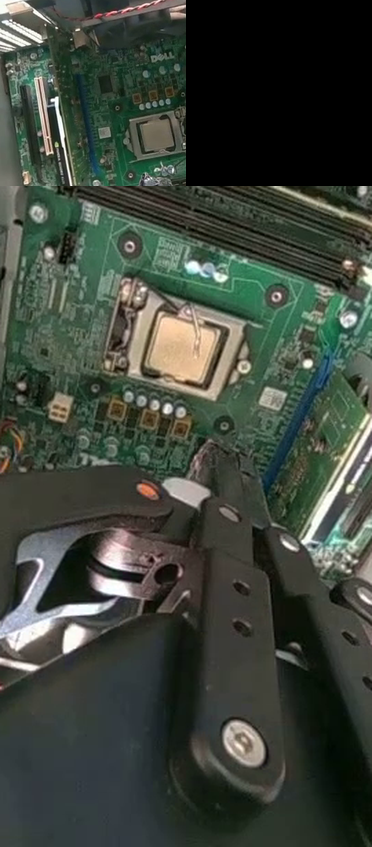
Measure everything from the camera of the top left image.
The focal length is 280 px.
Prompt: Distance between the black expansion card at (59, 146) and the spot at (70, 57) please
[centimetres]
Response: 10.0 cm

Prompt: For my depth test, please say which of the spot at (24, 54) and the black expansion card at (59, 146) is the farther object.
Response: the spot at (24, 54)

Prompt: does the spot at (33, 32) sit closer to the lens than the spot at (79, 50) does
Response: yes

